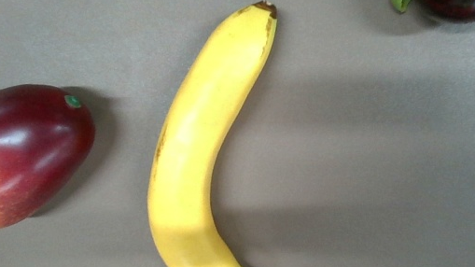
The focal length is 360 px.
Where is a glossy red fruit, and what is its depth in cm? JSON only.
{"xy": [20, 140], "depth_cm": 19.4}
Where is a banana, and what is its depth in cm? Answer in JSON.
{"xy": [216, 88], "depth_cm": 20.2}
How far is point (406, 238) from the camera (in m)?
0.252
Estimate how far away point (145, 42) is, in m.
0.232
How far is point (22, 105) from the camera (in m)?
0.197
